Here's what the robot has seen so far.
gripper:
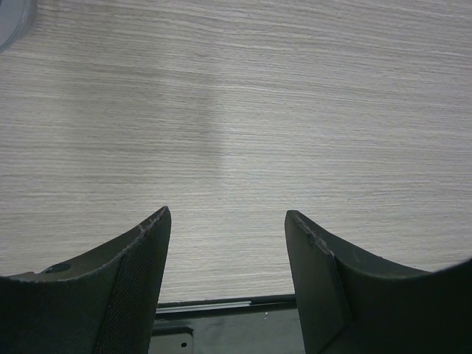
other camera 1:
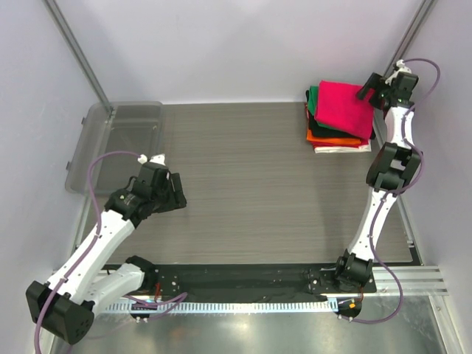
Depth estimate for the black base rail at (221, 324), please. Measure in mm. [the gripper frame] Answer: 325
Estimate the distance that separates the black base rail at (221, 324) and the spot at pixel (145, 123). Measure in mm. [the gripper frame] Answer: 234
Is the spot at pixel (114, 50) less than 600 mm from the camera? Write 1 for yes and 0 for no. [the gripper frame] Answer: 1
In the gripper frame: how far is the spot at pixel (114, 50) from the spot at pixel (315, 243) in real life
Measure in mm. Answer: 227
